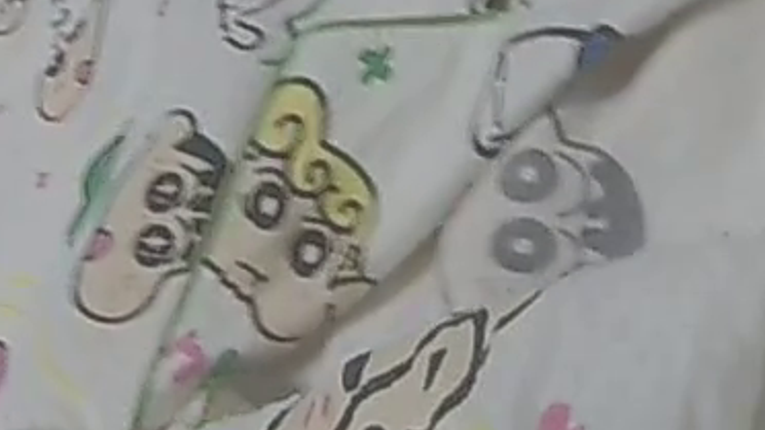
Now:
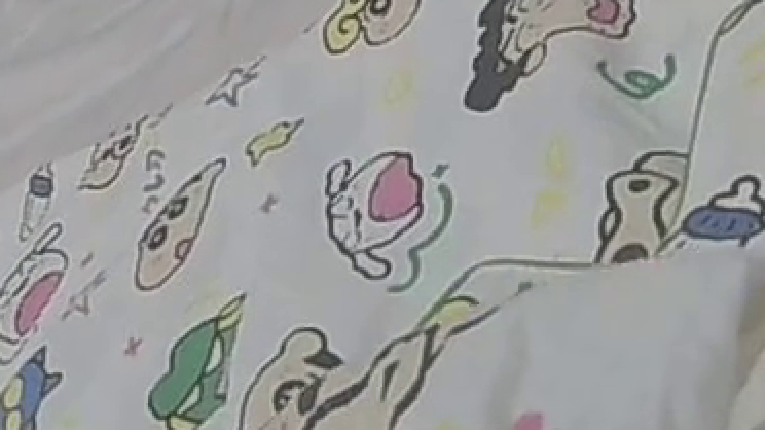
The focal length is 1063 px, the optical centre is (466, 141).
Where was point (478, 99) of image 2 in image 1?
out of view
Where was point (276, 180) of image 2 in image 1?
out of view
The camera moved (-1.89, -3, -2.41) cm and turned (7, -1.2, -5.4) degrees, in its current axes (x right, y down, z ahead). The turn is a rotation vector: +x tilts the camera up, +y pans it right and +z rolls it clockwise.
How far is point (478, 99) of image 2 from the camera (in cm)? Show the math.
In image 1: out of view, so can't triangulate
Depth ≈ 31.0 cm
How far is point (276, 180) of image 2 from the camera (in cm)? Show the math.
In image 1: out of view, so can't triangulate
Depth ≈ 34.8 cm
